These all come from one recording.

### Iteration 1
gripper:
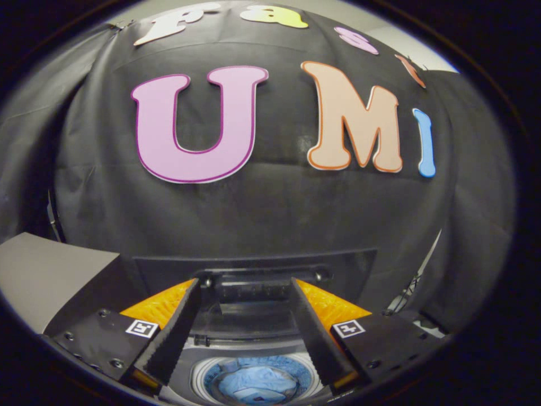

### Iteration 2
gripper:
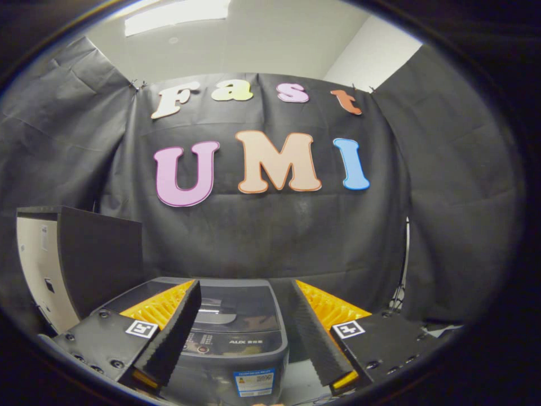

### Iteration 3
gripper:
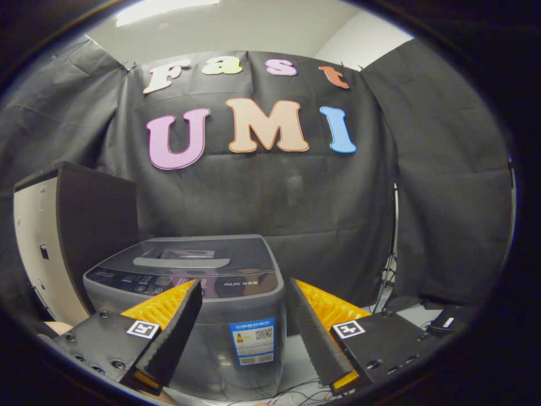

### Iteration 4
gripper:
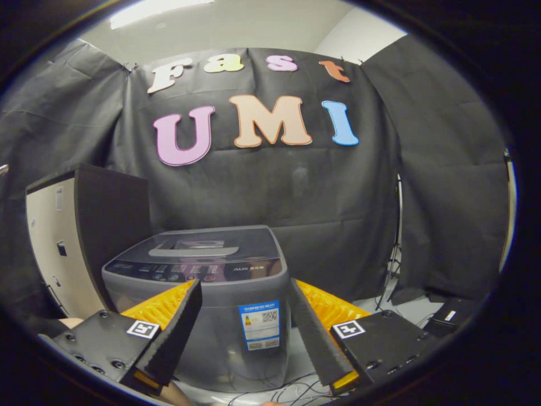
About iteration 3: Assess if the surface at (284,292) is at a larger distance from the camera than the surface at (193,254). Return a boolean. False
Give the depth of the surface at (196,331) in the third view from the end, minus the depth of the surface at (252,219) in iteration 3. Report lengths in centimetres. -45.3 cm.
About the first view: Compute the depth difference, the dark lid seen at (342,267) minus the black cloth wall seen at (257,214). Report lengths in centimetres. -16.0 cm.
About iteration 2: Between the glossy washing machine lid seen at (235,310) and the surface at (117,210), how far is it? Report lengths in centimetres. 72.1 cm.
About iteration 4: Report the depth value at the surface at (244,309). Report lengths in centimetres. 26.8 cm.
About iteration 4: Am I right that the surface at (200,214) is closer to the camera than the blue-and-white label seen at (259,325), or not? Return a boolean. False
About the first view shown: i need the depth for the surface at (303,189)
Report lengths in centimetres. 38.1 cm.
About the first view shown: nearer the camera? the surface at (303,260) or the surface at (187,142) The surface at (303,260).
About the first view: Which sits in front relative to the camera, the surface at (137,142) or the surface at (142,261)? The surface at (142,261).
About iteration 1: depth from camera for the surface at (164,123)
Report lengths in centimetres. 30.7 cm.
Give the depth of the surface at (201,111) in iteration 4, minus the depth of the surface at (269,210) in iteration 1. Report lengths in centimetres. 28.2 cm.
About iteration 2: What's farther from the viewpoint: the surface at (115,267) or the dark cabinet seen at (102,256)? The surface at (115,267).
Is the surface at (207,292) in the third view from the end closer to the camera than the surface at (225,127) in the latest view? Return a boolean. True
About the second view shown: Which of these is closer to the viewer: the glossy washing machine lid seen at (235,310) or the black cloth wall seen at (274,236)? The glossy washing machine lid.
